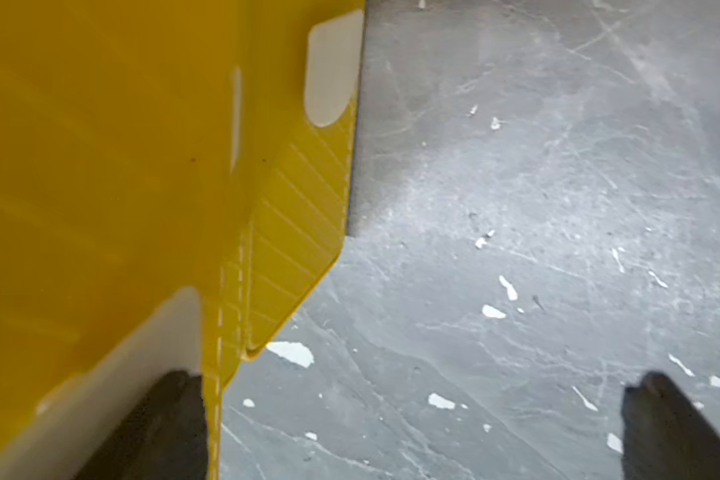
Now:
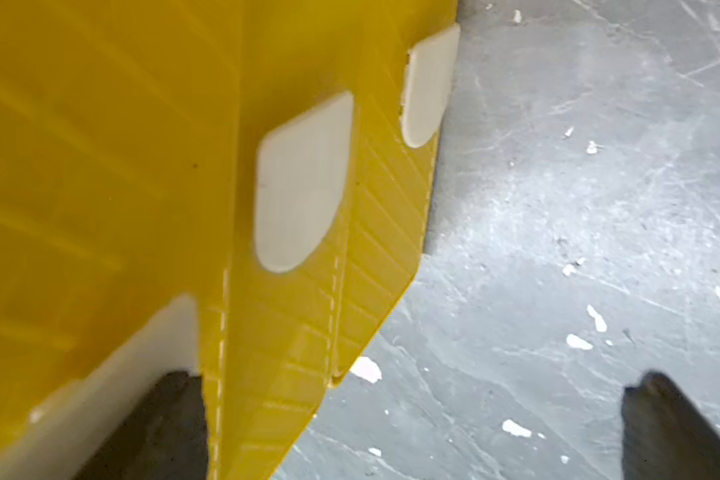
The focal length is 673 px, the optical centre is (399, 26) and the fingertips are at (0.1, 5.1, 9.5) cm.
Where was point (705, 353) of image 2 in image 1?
[606, 313]
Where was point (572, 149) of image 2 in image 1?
[477, 126]
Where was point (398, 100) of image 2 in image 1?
[299, 79]
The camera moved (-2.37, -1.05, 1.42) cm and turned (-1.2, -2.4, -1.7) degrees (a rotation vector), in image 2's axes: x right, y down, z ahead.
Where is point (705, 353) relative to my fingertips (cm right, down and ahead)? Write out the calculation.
In image 1: (606, 313)
Lens distortion: small
Corrected for the turn = (606, 313) rotated by (1.2, 2.4, 1.7) degrees = (627, 307)
Parallax in x = 627 - 705 = -78 px
Pixels from centre = 627 - 399 = 228 px
Depth = (focal length * move right - pixels from centre * move ahead) / parallax = (673 * (-2.37) - 228 * 1.42) / (-78) = (-1595.01 - 323.76) / (-78) = -1918.77 / (-78) = 24.6 cm
Right of the camera ≈ 11.2 cm
Down from the camera ≈ 11.2 cm
From the fingertips = (right, down, depth) - fingertips = (11.2, 11.2, 24.6) - (0.1, 5.1, 9.5) = (11.1, 6.1, 15.1) cm
Would closing now pinch that exact spot? no
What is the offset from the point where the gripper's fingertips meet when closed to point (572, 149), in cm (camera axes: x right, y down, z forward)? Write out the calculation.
In image 1: (477, 126)
Lens distortion: small
Corrected for the turn = (477, 126) rotated by (1.2, 2.4, 1.7) degrees = (503, 115)
Parallax in x = 503 - 572 = -69 px
Pixels from centre = 503 - 399 = 104 px
Depth = (focal length * move right - pixels from centre * move ahead) / parallax = (673 * (-2.37) - 104 * 1.42) / (-69) = (-1595.01 - 147.68) / (-69) = -1742.69 / (-69) = 25.3 cm
Right of the camera ≈ 6.5 cm
Down from the camera ≈ 4.4 cm
From the fingertips = (right, down, depth) - fingertips = (6.5, 4.4, 25.3) - (0.1, 5.1, 9.5) = (6.4, -0.7, 15.8) cm
Would closing now pinch that exact spot? no
